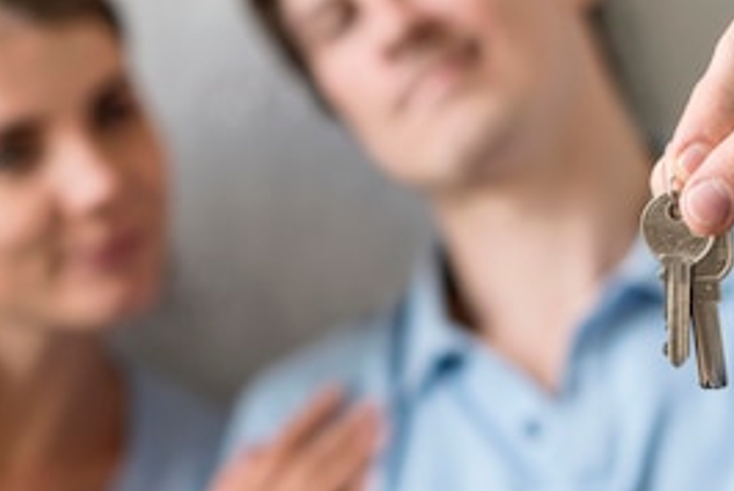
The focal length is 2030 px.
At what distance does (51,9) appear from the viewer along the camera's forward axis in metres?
1.02

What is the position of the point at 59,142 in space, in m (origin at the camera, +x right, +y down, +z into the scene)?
(-0.15, -0.05, 1.01)

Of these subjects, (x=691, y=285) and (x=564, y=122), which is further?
(x=564, y=122)

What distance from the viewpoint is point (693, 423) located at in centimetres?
90

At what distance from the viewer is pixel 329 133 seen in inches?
44.2

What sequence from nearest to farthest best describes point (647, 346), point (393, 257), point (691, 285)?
point (691, 285) → point (647, 346) → point (393, 257)

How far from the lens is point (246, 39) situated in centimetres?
114

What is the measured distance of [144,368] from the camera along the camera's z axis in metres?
1.17

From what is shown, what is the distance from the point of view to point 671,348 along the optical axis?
1.70 feet

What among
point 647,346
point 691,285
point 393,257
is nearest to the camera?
point 691,285

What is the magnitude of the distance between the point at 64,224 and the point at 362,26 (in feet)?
0.60

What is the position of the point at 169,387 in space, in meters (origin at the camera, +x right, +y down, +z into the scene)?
(-0.11, 0.08, 1.11)

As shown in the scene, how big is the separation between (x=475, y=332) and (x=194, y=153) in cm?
23

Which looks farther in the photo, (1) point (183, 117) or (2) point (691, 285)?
(1) point (183, 117)

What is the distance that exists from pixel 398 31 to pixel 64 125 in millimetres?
185

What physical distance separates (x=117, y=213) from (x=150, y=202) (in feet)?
0.09

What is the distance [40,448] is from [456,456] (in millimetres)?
246

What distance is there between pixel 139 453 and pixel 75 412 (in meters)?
0.04

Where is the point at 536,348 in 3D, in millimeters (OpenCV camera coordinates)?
(81, 49, 969)

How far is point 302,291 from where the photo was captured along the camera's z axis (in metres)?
1.13

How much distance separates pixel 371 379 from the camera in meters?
1.01

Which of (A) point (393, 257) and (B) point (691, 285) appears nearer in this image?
(B) point (691, 285)

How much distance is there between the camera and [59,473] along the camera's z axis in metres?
1.07
